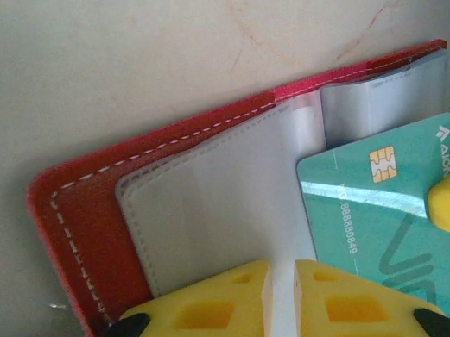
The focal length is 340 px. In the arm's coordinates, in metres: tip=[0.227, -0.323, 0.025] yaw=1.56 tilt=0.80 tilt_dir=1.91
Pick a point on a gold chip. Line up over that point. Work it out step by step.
Gold chip: at (383, 165)
Going straight down, the gripper lands at: (263, 266)
Offset right in the image ≈ 0.037 m
Offset up in the image ≈ 0.026 m
Image right, in the arm's axes = (cos(yaw), sin(yaw)) = (cos(1.56), sin(1.56)) = (0.011, 1.000)
Image up, in the arm's axes = (-sin(yaw), cos(yaw)) = (-1.000, 0.011)
Move = offset right × image right + offset up × image up = 0.037 × (0.011, 1.000) + 0.026 × (-1.000, 0.011) = (-0.026, 0.037) m
New position = tip + move = (0.227, -0.323) + (-0.026, 0.037) = (0.201, -0.286) m
Distance to move = √((-0.026)² + 0.037²) = 0.045 m
Lined up before the move (within 0.02 m)? 0.045 ≥ 0.02, so no
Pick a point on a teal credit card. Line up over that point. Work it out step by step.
Teal credit card: at (379, 219)
Going straight down, the gripper lands at: (263, 266)
Offset right in the image ≈ 0.039 m
Offset up in the image ≈ 0.007 m
Image right, in the arm's axes = (cos(yaw), sin(yaw)) = (cos(1.56), sin(1.56)) = (0.011, 1.000)
Image up, in the arm's axes = (-sin(yaw), cos(yaw)) = (-1.000, 0.011)
Move = offset right × image right + offset up × image up = 0.039 × (0.011, 1.000) + 0.007 × (-1.000, 0.011) = (-0.007, 0.039) m
New position = tip + move = (0.227, -0.323) + (-0.007, 0.039) = (0.220, -0.284) m
Distance to move = √((-0.007)² + 0.039²) = 0.040 m
Lined up before the move (within 0.02 m)? 0.040 ≥ 0.02, so no
